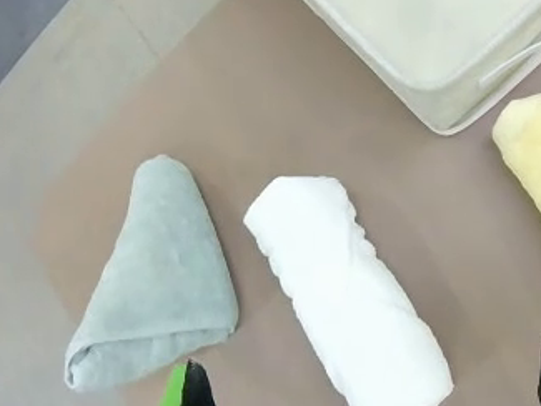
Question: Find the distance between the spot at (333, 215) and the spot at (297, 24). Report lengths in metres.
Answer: 0.191

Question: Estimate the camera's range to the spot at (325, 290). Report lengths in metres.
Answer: 0.449

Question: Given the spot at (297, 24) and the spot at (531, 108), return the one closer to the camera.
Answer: spot at (531, 108)

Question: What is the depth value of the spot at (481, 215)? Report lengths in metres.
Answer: 0.492

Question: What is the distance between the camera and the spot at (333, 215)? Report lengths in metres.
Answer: 0.469

